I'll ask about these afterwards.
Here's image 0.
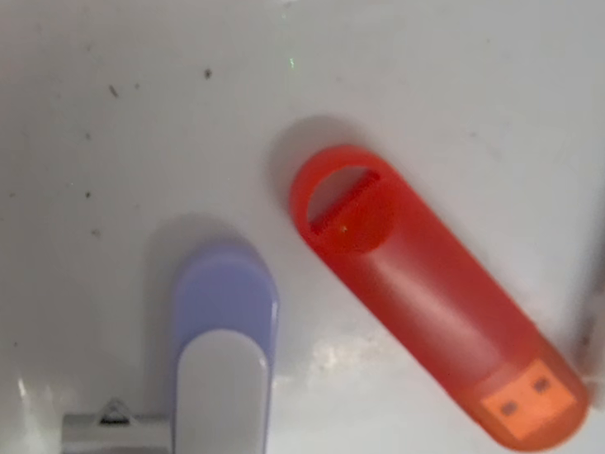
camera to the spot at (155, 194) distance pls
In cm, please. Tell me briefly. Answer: 9.3 centimeters or so.
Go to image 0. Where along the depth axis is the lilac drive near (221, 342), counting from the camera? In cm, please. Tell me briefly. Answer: About 10.2 centimeters.
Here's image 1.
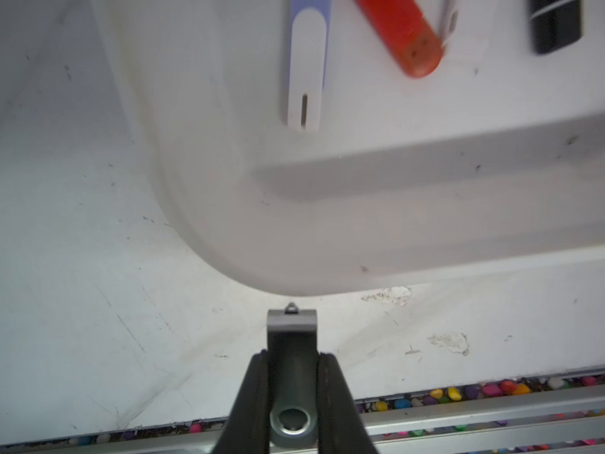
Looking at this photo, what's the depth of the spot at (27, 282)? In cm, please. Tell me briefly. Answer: Looks like 16.6 centimeters.
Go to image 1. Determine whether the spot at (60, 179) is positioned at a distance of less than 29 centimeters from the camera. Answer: yes
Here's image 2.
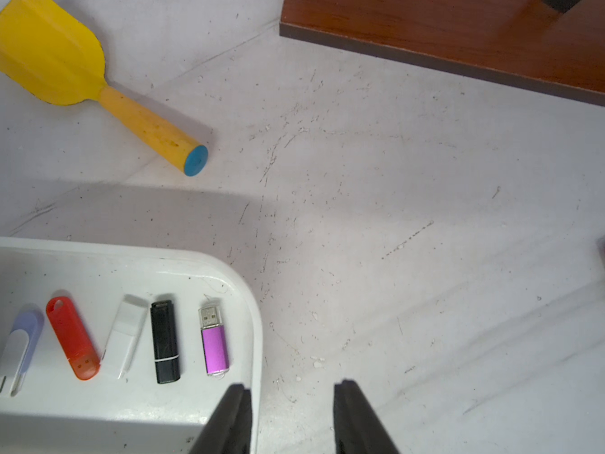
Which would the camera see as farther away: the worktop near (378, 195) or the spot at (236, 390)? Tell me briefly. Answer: The worktop near (378, 195).
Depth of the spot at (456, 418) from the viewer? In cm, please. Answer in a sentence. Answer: The spot at (456, 418) sits about 25.1 centimeters away.
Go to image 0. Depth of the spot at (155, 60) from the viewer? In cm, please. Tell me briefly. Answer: 8.5 centimeters.
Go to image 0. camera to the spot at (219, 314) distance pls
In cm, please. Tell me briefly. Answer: 10.0 centimeters.
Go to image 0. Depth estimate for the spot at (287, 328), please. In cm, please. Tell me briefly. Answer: 10.7 centimeters or so.
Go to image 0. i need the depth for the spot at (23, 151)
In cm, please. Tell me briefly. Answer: Close to 8.5 centimeters.
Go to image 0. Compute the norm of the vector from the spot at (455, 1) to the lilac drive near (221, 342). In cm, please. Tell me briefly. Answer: Somewhere around 6.3 centimeters.
